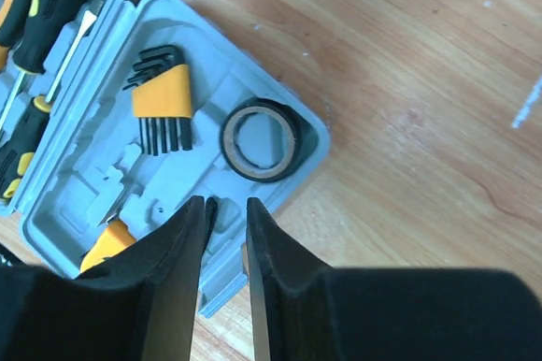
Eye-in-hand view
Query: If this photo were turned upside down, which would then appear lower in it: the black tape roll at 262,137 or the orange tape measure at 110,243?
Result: The black tape roll
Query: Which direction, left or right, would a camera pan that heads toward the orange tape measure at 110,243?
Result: Left
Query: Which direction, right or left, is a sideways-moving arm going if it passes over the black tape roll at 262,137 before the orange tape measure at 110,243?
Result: Left
